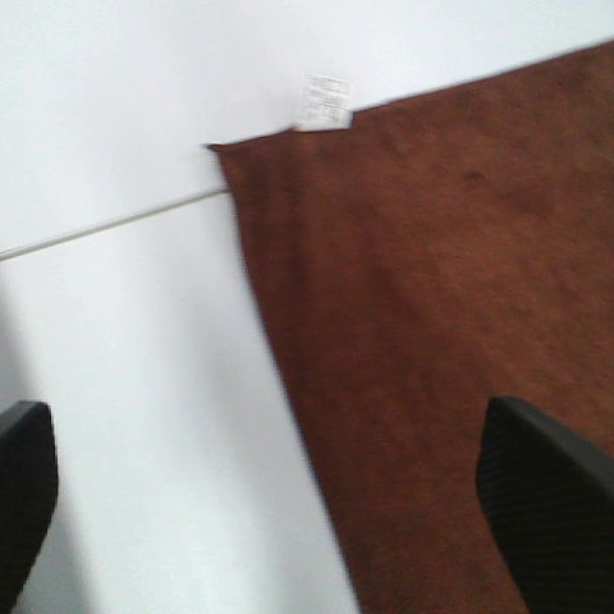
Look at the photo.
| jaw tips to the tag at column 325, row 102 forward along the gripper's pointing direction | 27cm |
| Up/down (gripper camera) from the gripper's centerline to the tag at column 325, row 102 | Up |
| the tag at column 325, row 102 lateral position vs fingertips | Right by 4cm |
